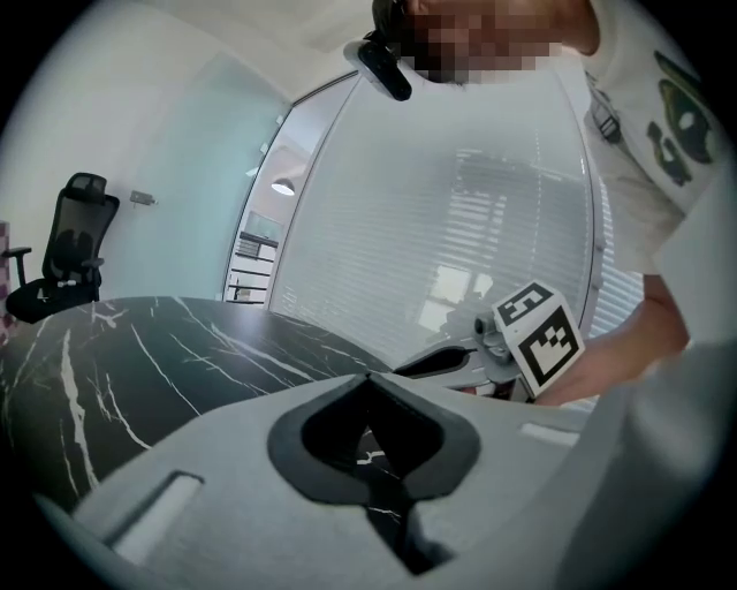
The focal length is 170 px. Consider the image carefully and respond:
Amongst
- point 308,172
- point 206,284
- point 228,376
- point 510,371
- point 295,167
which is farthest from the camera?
point 295,167

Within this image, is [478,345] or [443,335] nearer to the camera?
[478,345]

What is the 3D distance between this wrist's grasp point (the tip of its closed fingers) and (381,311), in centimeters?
44.7

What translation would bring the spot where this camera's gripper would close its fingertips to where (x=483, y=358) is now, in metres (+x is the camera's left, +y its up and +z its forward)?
(-0.113, -0.017, 0.048)

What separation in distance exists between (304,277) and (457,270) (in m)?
0.580

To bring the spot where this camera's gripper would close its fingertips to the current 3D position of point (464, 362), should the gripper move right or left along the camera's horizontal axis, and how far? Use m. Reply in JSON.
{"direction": "right", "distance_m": 0.097}

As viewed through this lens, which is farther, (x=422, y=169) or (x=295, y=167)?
(x=295, y=167)

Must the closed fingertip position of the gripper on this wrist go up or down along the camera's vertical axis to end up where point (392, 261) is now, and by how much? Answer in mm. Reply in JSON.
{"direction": "up", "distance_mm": 153}

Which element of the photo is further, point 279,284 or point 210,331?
point 279,284

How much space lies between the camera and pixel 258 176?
127.6cm

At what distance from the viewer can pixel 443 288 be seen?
471 millimetres

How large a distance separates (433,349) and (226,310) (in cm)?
57.9

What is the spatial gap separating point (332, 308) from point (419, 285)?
1.089ft

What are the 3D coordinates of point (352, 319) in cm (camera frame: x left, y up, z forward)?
(5.7, -9.7, 60.4)

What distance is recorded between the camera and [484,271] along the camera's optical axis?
16.60 inches

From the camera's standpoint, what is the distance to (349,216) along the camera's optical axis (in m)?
0.618

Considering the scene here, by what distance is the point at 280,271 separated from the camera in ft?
2.538

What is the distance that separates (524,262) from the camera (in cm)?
36.9

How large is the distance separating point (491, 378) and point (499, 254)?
1.339ft

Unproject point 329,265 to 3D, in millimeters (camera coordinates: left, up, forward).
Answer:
(150, 102, 653)

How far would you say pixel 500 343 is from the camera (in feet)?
0.459

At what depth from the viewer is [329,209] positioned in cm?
66.1

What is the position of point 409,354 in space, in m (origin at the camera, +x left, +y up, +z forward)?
(-0.124, -0.192, 0.511)

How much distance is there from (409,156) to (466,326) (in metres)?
0.596

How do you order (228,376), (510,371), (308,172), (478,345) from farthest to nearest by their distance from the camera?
1. (308,172)
2. (228,376)
3. (478,345)
4. (510,371)

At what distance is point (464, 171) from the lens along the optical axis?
43.5 cm

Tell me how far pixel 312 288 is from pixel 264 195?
7.237 feet
